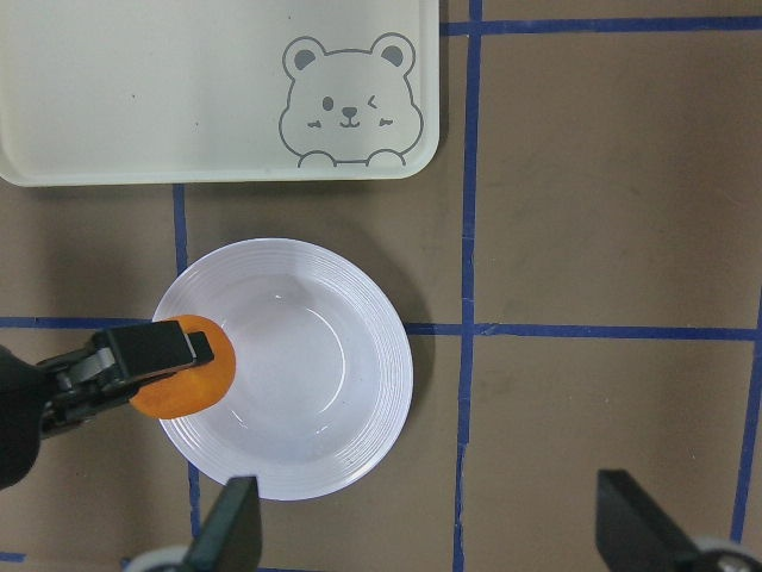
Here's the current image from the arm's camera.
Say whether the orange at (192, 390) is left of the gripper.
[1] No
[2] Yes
[2]
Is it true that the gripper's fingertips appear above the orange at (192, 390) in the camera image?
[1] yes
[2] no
[2]
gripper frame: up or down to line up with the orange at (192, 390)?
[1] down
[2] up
[1]
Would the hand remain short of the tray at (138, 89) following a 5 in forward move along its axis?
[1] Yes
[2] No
[1]
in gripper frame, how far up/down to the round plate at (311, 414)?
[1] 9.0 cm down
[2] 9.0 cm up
[1]
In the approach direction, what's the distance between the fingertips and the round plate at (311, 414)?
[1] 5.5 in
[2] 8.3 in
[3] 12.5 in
[3]
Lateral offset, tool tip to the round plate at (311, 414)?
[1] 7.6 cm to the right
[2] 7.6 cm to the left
[2]
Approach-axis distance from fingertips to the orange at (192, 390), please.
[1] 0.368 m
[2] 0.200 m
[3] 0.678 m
[2]
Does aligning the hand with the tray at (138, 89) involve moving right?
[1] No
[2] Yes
[1]
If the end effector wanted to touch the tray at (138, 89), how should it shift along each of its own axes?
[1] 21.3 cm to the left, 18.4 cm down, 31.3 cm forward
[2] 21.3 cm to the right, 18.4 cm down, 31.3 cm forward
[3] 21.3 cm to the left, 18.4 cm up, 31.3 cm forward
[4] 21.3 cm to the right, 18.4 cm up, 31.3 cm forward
[3]
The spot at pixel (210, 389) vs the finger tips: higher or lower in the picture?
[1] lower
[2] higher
[2]
